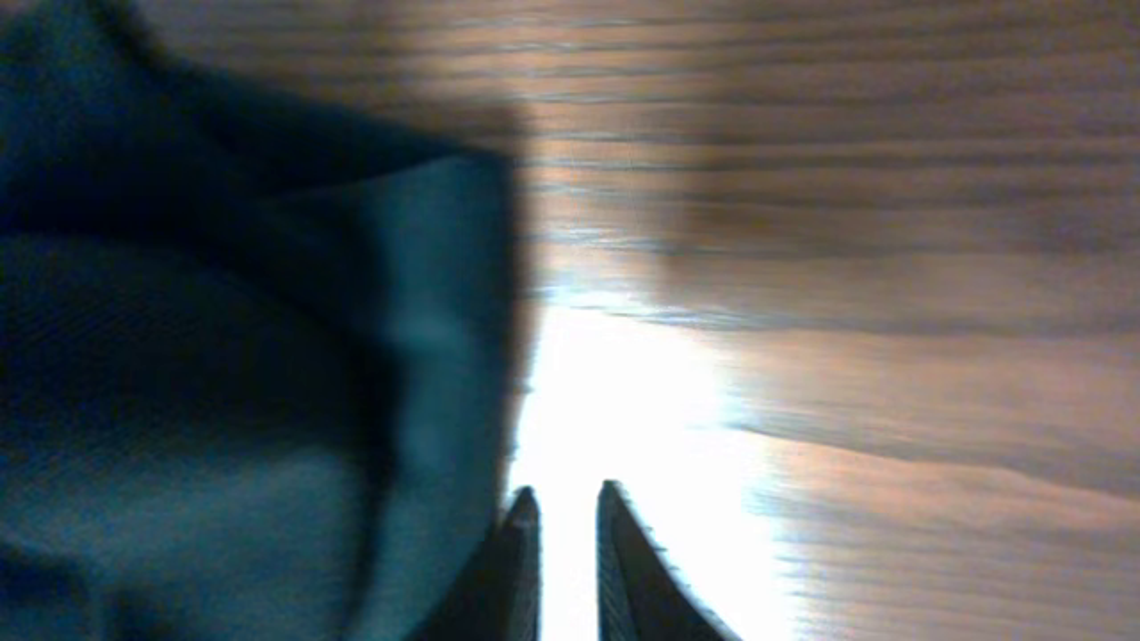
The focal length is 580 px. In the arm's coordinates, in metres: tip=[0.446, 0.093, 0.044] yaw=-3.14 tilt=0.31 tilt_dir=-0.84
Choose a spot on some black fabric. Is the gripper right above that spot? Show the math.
Black fabric: at (255, 239)
Going straight down, the gripper lands at: (609, 415)
Offset right in the picture: about -0.091 m
Offset up in the picture: about 0.043 m
Picture right, in the arm's axes = (cos(yaw), sin(yaw)) = (cos(-3.14), sin(-3.14)) = (-1.000, -0.002)
Picture up, in the arm's axes = (-sin(yaw), cos(yaw)) = (0.002, -1.000)
Move = offset right * picture right + offset up * picture up = -0.091 * (-1.000, -0.002) + 0.043 * (0.002, -1.000) = (0.091, -0.043) m
Target = tip + move = (0.446, 0.093) + (0.091, -0.043) = (0.537, 0.050) m
Length of the move = sqrt(0.091^2 + (-0.043)^2) = 0.101 m
Lined up (within 0.02 m)? 0.101 >= 0.02, so no
